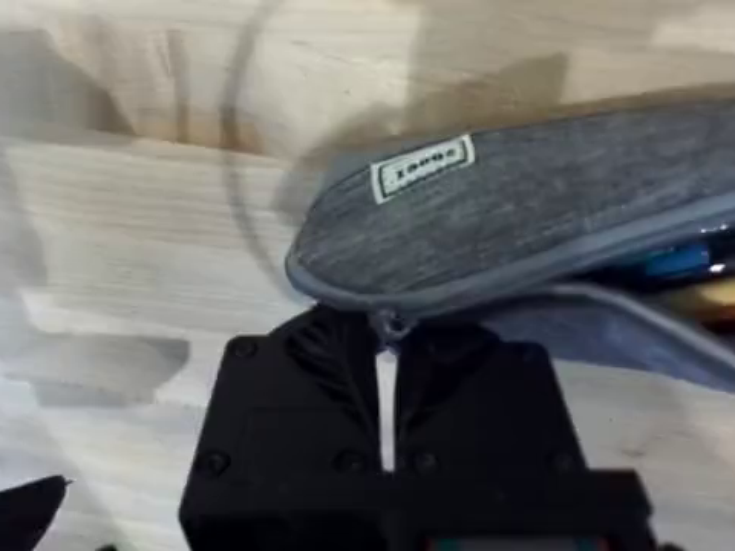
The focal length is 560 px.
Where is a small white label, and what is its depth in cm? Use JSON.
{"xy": [418, 166], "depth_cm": 19.4}
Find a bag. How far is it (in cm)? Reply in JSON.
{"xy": [457, 227], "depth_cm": 16.7}
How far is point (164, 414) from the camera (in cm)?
29.8
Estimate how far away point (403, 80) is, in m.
0.225
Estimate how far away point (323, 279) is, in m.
0.195
